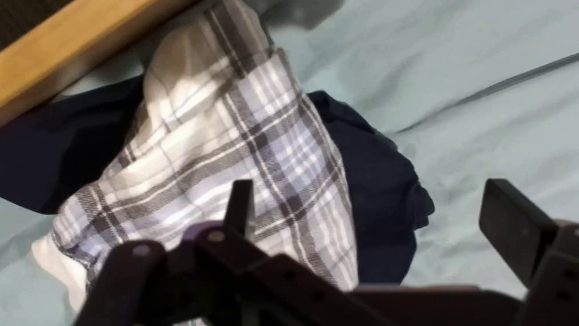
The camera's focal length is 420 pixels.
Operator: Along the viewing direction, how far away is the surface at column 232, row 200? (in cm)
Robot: 13.8
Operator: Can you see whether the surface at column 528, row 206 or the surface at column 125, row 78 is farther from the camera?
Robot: surface at column 125, row 78
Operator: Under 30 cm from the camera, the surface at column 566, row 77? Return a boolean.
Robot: false
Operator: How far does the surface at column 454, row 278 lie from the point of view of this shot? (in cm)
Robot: 44.7
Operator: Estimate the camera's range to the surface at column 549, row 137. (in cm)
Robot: 39.8
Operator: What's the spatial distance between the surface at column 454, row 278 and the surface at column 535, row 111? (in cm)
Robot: 18.7
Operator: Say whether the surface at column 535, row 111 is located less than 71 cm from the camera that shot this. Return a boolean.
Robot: true
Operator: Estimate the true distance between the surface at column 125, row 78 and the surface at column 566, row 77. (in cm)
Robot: 38.3
